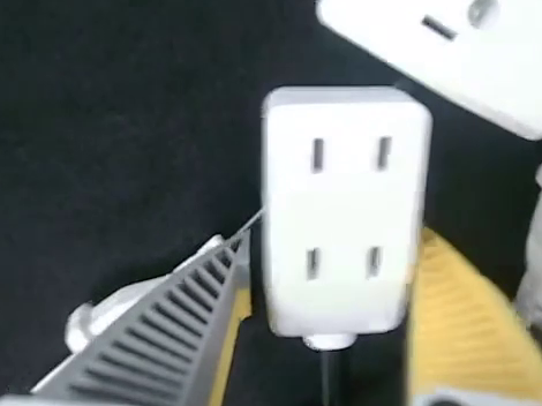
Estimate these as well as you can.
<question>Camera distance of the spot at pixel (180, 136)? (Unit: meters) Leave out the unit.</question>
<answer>0.119</answer>
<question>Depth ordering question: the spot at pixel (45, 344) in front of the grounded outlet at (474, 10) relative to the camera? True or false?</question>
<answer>False.</answer>
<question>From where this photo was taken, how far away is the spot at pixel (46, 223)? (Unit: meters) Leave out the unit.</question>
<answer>0.126</answer>
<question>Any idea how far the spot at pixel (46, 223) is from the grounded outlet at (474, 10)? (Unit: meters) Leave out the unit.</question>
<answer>0.103</answer>
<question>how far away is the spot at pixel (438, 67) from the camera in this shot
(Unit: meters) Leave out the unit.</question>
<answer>0.091</answer>
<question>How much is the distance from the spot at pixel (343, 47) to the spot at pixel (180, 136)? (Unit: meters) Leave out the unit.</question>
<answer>0.041</answer>
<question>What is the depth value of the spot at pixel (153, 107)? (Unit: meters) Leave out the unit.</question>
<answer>0.118</answer>
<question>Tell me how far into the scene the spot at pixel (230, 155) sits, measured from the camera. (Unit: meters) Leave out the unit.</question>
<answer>0.119</answer>
